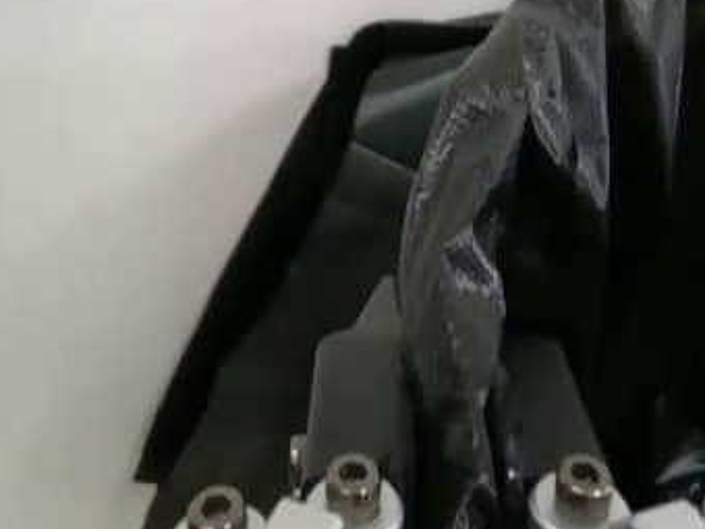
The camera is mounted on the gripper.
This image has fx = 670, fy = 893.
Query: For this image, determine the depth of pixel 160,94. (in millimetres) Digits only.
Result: 357
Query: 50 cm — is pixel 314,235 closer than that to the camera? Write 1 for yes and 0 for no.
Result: 1
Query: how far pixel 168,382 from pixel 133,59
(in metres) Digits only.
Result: 0.158
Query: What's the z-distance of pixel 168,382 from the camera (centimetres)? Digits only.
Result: 43.1
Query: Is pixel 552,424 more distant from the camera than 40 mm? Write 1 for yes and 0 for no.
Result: 1
